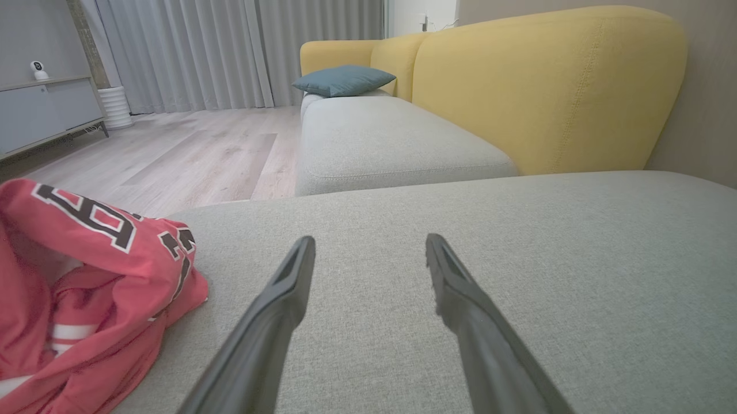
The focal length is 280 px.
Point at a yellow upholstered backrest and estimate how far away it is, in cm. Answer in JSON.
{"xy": [556, 81], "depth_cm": 62.5}
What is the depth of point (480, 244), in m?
0.32
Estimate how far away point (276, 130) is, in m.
2.39
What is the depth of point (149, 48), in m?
2.98
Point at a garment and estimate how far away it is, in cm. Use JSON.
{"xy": [101, 279], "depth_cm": 20.1}
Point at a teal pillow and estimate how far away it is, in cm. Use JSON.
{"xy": [349, 79], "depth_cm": 161.5}
